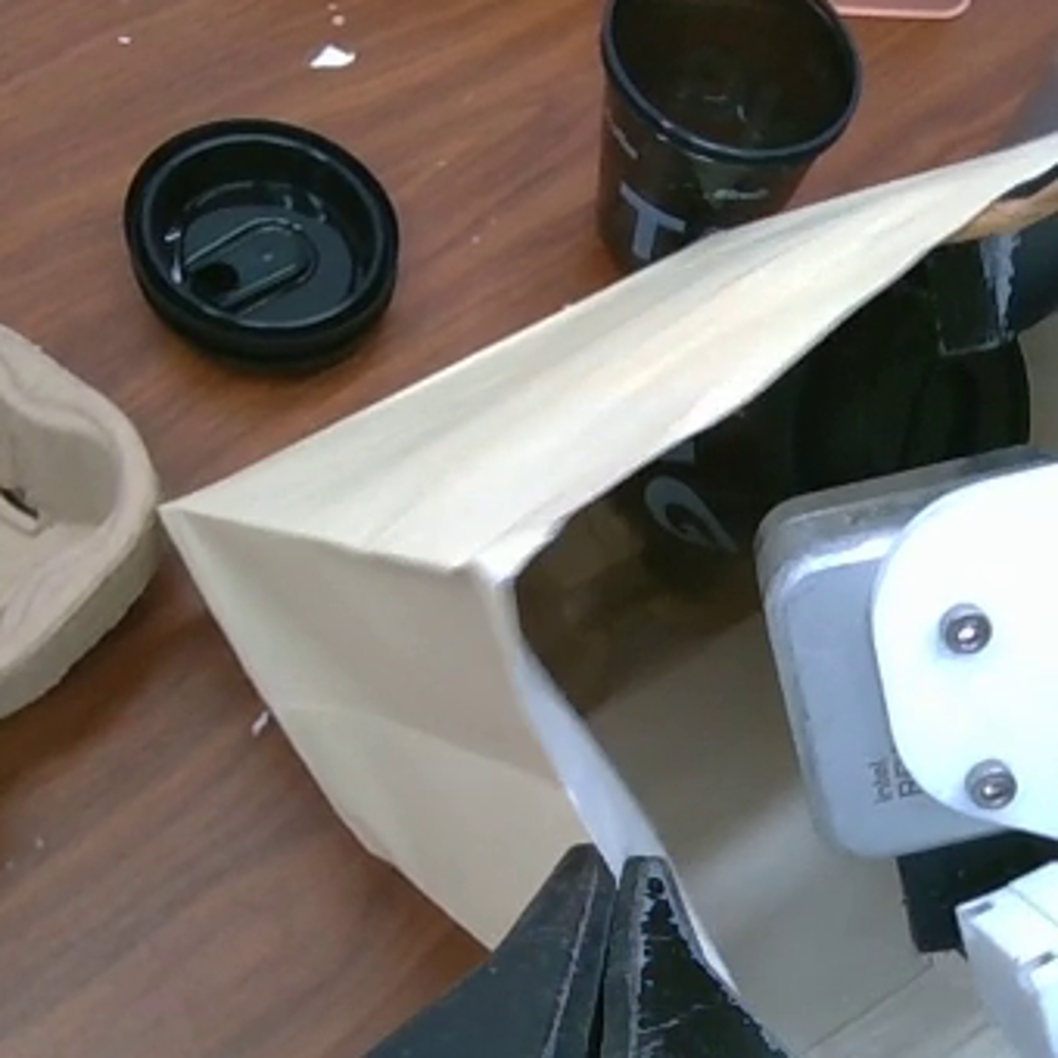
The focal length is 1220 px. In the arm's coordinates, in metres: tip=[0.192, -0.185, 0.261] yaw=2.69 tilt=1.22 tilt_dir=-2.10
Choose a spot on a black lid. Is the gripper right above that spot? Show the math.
Black lid: pixel (262, 231)
Going straight down, the gripper lands at: (497, 1038)
Gap right in the image ≈ -0.098 m
Gap up in the image ≈ 0.271 m
Image right, in the arm's axes = (cos(yaw), sin(yaw)) = (cos(2.69), sin(2.69)) = (-0.900, 0.436)
Image up, in the arm's axes = (-sin(yaw), cos(yaw)) = (-0.436, -0.900)
Move = gap right × image right + gap up × image up = -0.098 × (-0.900, 0.436) + 0.271 × (-0.436, -0.900) = (-0.030, -0.287) m
Target = tip + move = (0.192, -0.185) + (-0.030, -0.287) = (0.162, -0.472) m
Length of the move = √((-0.030)² + (-0.287)²) = 0.289 m
Lined up (within 0.02 m)? 0.289 ≥ 0.02, so no
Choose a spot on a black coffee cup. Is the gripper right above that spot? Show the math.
Black coffee cup: pixel (732, 66)
Going straight down, the gripper lands at: (497, 1038)
Gap right in the image ≈ 0.064 m
Gap up in the image ≈ 0.339 m
Image right, in the arm's axes = (cos(yaw), sin(yaw)) = (cos(2.69), sin(2.69)) = (-0.900, 0.436)
Image up, in the arm's axes = (-sin(yaw), cos(yaw)) = (-0.436, -0.900)
Move = gap right × image right + gap up × image up = 0.064 × (-0.900, 0.436) + 0.339 × (-0.436, -0.900) = (-0.205, -0.277) m
Target = tip + move = (0.192, -0.185) + (-0.205, -0.277) = (-0.013, -0.462) m
Length of the move = √((-0.205)² + (-0.277)²) = 0.345 m
Lined up (within 0.02 m)? 0.345 ≥ 0.02, so no
